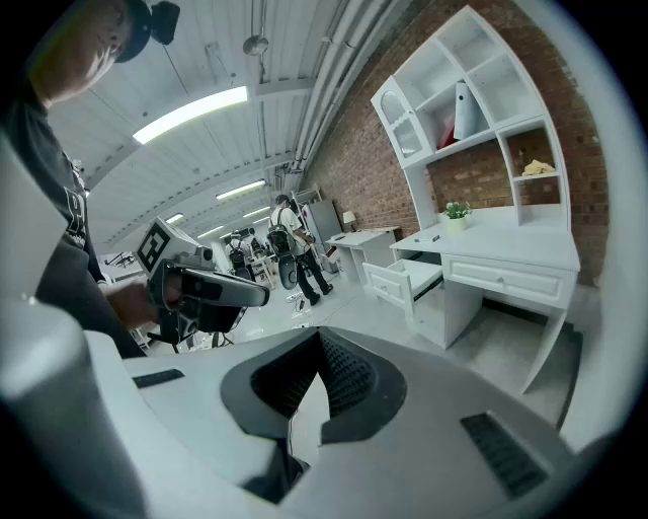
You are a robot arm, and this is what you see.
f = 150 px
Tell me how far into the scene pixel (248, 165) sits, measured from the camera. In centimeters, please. 295.8 cm.
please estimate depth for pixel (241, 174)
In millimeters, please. 2945 mm.
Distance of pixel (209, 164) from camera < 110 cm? No.
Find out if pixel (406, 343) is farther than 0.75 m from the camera Yes.
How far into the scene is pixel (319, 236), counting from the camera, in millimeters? 3106 mm.
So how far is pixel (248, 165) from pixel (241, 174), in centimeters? 26.3 cm.
